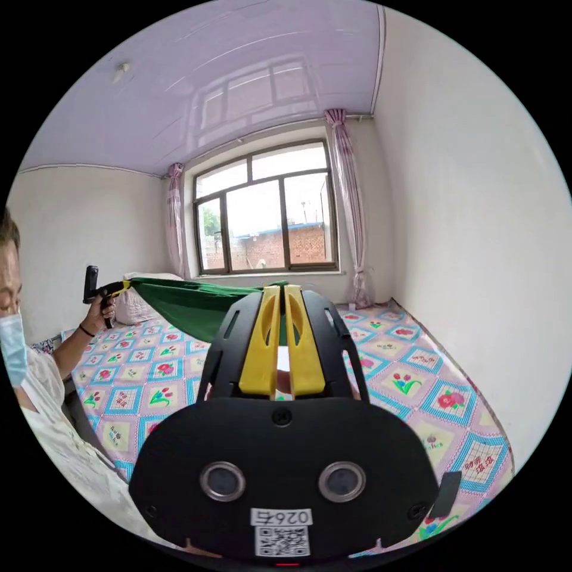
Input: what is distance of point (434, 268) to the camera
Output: About 1.058 m.
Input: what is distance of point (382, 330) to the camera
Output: About 1.442 m.
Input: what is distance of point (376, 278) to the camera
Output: About 2.026 m.
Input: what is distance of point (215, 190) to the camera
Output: About 2.707 m.
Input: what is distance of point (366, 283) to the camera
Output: About 2.008 m.
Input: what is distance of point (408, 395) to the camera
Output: About 0.662 m.
